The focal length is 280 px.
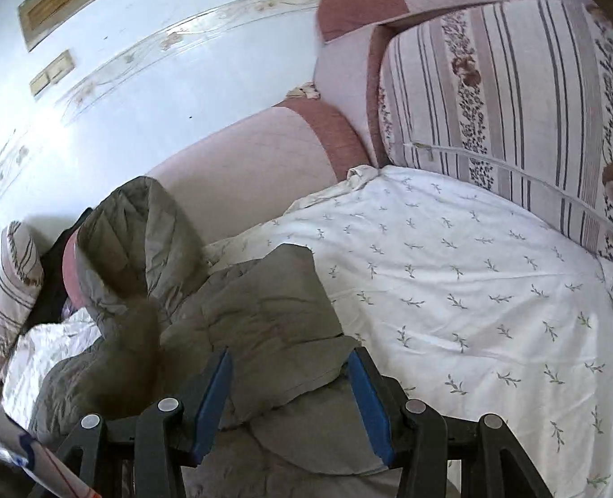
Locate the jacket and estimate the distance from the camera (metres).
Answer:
(267, 311), 0.269 metres

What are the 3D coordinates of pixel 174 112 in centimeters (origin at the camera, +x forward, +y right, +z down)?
(67.0, -37.6, -41.4)

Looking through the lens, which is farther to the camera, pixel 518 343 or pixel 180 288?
pixel 180 288

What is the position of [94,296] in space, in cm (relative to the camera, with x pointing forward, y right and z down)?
(39.1, -38.9, 7.7)

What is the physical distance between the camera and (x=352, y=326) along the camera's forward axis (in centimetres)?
27.9

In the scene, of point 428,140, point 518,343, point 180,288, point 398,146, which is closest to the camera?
point 518,343

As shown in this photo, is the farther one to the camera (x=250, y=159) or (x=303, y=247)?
(x=250, y=159)

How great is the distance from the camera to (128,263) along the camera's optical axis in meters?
0.464

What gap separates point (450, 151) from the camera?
16.41 inches

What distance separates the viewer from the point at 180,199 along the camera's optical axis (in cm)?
52.6

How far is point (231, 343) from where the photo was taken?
24.1cm

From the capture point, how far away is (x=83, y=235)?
40.3cm

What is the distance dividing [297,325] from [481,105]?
40.0 cm

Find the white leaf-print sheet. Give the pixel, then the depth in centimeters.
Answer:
[473, 294], 25.9 centimeters

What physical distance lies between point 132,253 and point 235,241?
0.703ft

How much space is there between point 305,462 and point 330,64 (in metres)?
0.839

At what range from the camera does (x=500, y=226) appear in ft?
1.049

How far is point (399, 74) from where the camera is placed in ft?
1.475

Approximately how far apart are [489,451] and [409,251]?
31.9 cm
